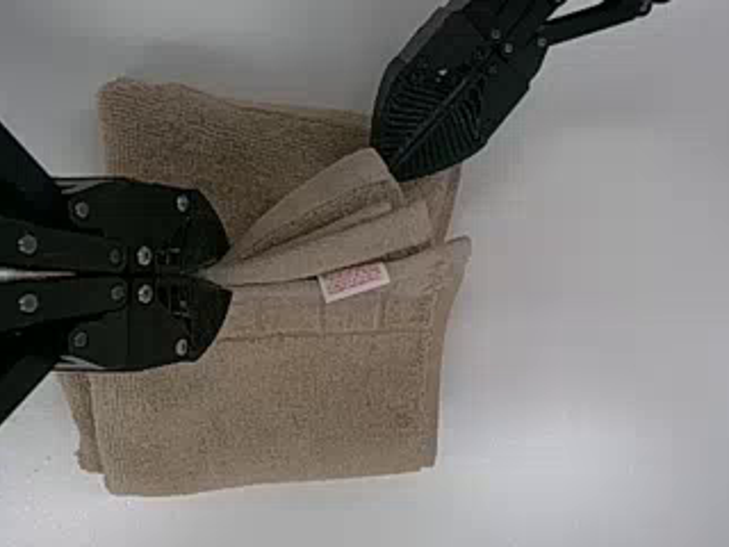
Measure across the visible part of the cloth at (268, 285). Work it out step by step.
Actual span ≈ 20.5 cm
Opposite edges: (239, 484), (294, 107)
Span in the image = √((294 − 239)² + (484 − 107)²) = 381 px
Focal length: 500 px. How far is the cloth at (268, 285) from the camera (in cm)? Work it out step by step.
Distance from the camera = focal length × actual span / span in the image = 500 × 20.5 / 381 = 26.9 cm
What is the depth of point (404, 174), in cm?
23.6
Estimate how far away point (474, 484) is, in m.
0.351
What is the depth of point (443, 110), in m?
0.223
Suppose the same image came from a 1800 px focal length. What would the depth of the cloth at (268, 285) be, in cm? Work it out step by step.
Distance from the camera = focal length × actual span / span in the image = 1800 × 20.5 / 381 = 96.9 cm
